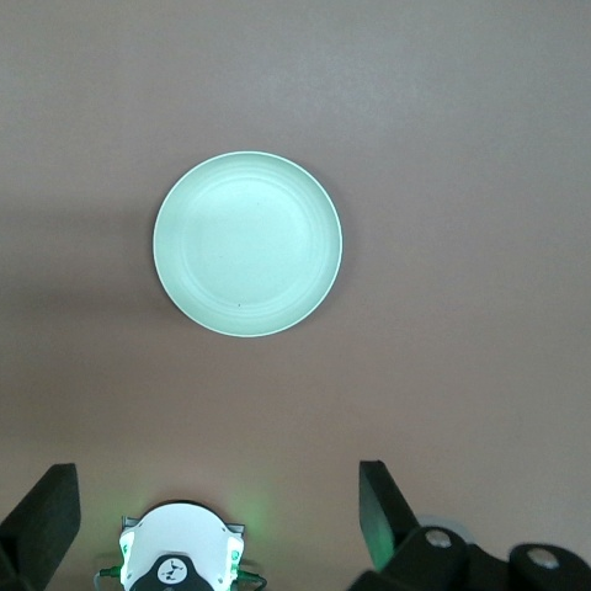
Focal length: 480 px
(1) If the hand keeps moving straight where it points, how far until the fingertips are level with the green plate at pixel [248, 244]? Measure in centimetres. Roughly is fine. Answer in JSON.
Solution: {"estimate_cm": 43}
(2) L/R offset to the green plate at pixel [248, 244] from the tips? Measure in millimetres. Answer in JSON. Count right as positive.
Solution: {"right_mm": 12}
